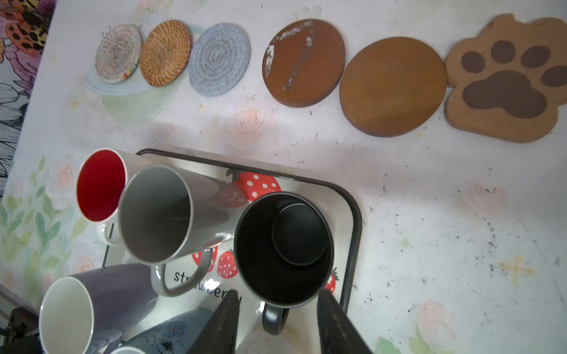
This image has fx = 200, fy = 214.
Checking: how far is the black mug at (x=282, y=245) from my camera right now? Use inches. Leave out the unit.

9.4

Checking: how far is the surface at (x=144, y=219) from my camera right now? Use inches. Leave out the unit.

7.7

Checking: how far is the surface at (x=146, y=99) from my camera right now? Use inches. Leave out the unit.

13.5

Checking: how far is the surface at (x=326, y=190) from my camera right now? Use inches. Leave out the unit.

9.0

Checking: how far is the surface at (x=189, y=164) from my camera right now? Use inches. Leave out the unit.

11.4

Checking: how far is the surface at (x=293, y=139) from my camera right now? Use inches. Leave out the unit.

10.4

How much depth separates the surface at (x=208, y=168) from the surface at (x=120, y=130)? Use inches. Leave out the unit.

2.8

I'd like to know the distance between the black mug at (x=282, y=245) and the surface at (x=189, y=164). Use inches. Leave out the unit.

6.8

